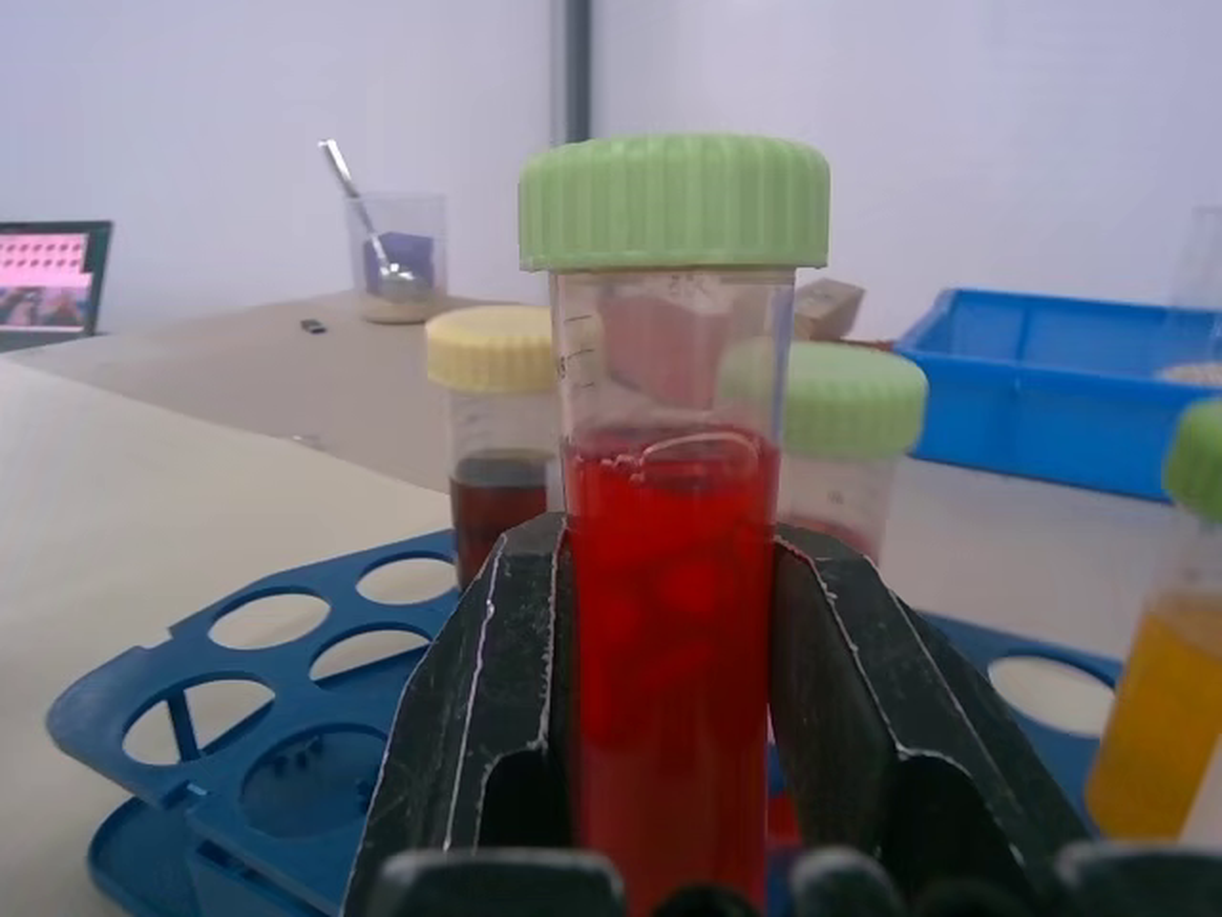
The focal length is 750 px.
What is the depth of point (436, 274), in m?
0.725
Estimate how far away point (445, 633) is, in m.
0.070
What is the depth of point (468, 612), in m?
0.072
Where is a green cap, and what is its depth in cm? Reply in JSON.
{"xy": [673, 199], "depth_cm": 6.9}
